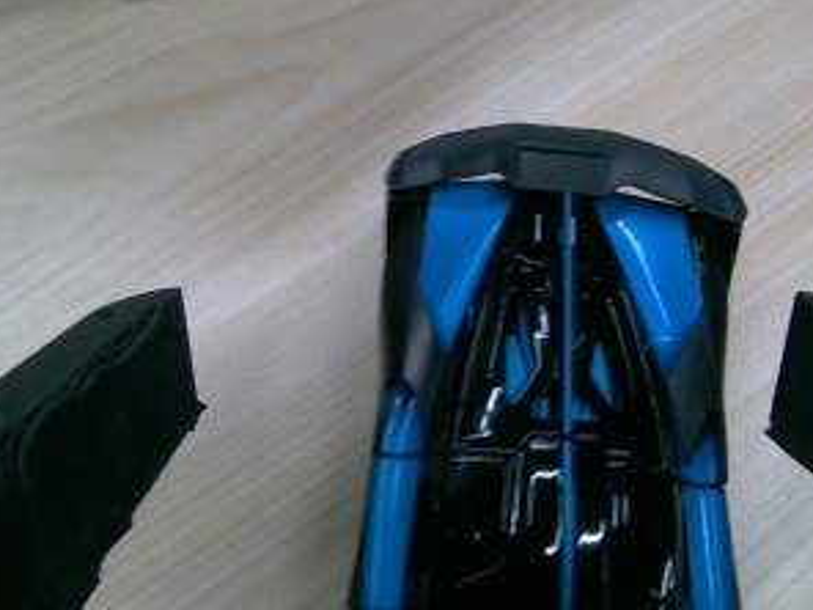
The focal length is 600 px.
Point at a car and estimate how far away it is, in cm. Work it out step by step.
Location: (547, 506)
Opposite edges: (385, 365), (720, 372)
Size in the image = √((720 − 385)² + (372 − 365)²) = 335 px
Physical size ≈ 5.7 cm
Depth = focal length × physical size ÷ size in the image = 600 × 5.7 ÷ 335 = 10.2 cm
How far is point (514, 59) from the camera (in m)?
0.168
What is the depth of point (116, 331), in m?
0.073
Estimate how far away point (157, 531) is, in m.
0.122
